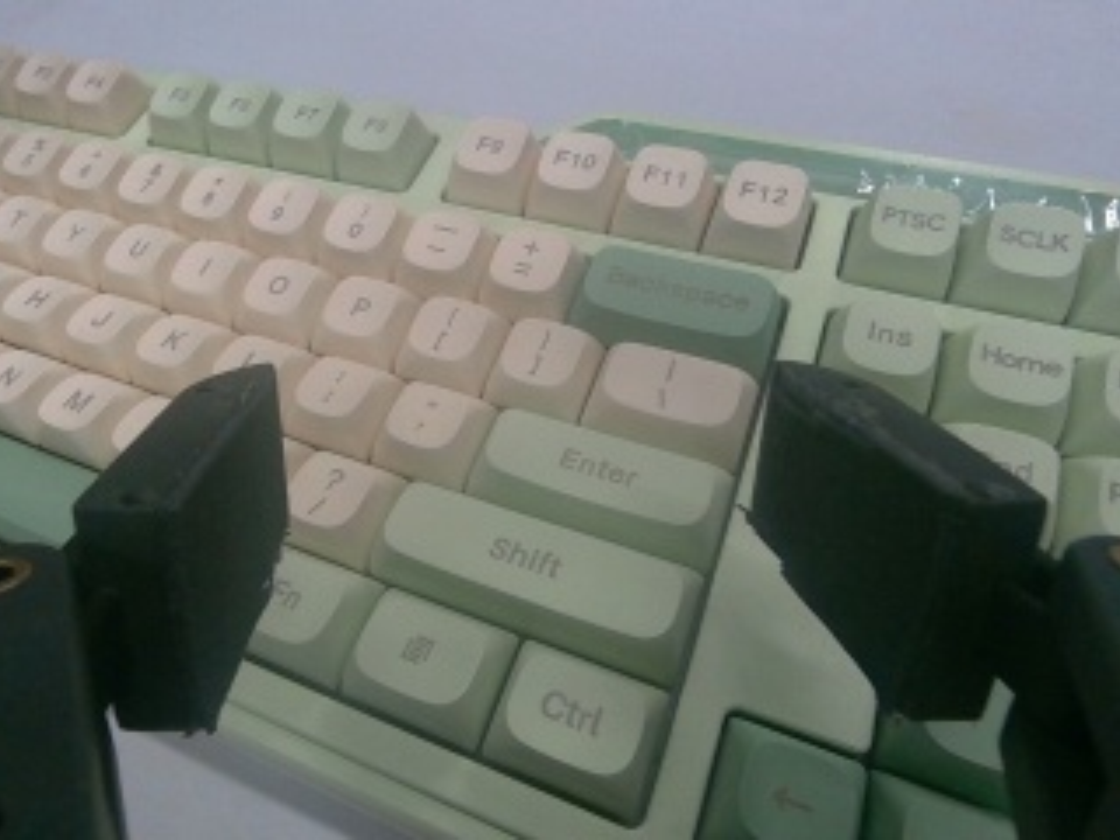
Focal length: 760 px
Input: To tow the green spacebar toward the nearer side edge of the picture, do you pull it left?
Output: yes
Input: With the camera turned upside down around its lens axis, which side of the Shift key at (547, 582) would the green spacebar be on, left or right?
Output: right
